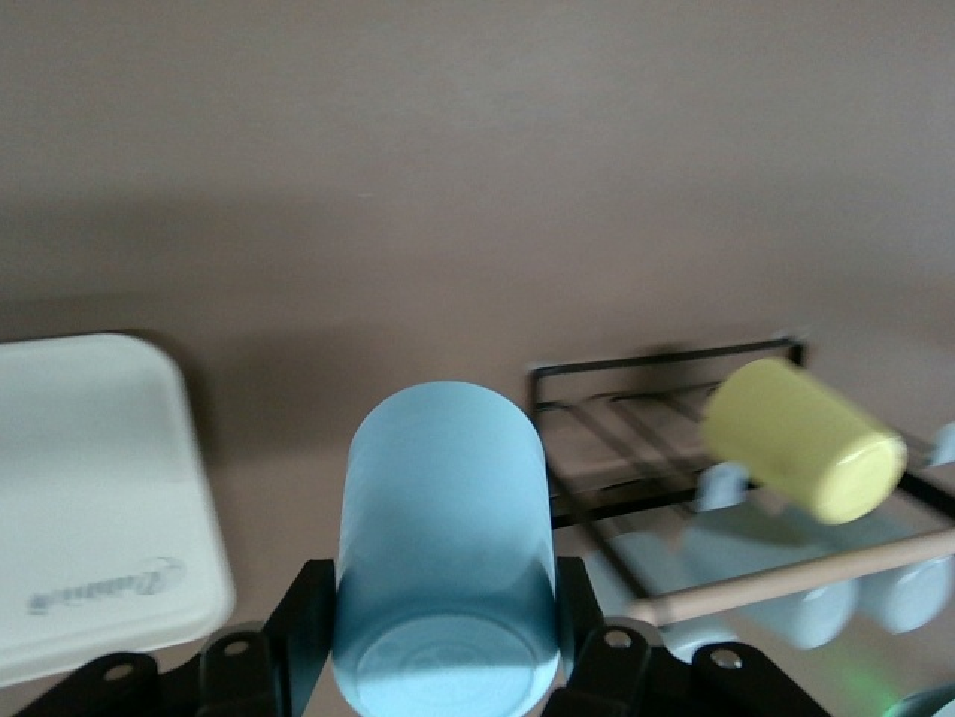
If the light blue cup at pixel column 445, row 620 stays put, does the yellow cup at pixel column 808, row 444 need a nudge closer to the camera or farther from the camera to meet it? closer
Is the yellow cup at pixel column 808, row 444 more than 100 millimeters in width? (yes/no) no
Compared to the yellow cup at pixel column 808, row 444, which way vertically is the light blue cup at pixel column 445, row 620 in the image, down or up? down
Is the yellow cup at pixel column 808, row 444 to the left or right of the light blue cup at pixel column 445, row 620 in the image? right
